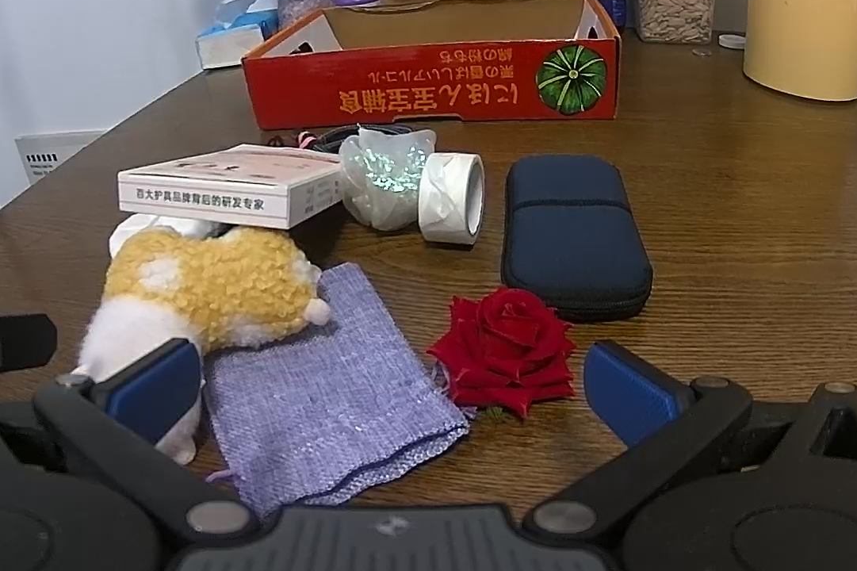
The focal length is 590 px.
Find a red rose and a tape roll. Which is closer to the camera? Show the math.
Red rose: pixel (504, 350), depth ≈ 22.3 cm
Tape roll: pixel (452, 189), depth ≈ 31.2 cm
Comparison: 22.3 < 31.2
Closer to the camera: red rose
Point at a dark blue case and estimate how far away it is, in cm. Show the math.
Location: (571, 243)
Opposite edges: (504, 235), (641, 240)
Apparent span = √((641 − 504)² + (240 − 235)²) = 137 px
Actual span ≈ 7.1 cm
Distance = focal length × actual span / apparent span = 590 × 7.1 / 137 = 30.6 cm
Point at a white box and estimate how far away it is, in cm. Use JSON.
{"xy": [254, 185], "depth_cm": 27.1}
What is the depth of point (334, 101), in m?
0.520
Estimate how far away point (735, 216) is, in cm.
32.9
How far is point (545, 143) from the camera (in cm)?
45.3
